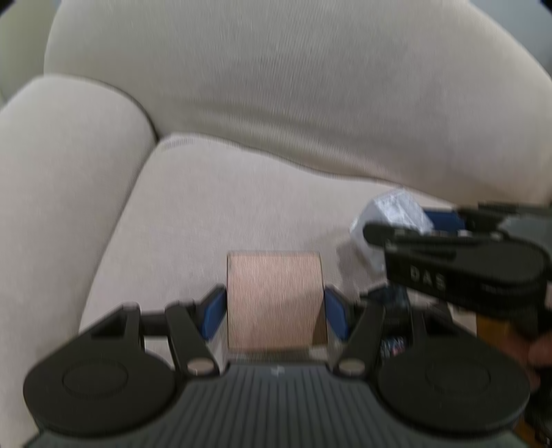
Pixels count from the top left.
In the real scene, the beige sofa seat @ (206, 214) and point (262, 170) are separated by 78 mm, point to point.
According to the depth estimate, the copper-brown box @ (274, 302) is 138 mm from the camera.
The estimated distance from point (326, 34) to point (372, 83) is 71 mm.
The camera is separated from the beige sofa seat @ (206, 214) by 239 mm.
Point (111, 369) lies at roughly 49 mm from the camera.
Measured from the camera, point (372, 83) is 231 mm away.
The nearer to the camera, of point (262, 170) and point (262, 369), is point (262, 369).
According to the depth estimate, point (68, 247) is 183 mm from the camera.
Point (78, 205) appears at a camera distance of 199 mm.
